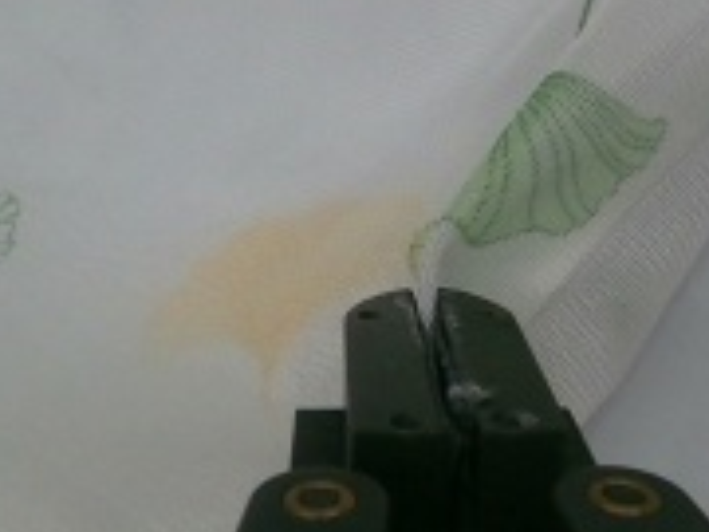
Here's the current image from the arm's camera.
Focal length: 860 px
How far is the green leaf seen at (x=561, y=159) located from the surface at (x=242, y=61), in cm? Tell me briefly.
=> Straight line: 8.2 cm.
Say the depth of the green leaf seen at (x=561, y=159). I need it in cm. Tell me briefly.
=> About 14.1 cm from the camera.
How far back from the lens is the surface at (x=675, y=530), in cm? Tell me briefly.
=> Roughly 6.6 cm from the viewpoint.
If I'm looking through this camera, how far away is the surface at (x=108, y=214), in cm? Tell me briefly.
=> It's about 18.0 cm away.
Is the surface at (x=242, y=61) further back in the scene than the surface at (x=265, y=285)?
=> yes
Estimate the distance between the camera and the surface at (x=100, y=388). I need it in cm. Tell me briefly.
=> About 16.1 cm from the camera.
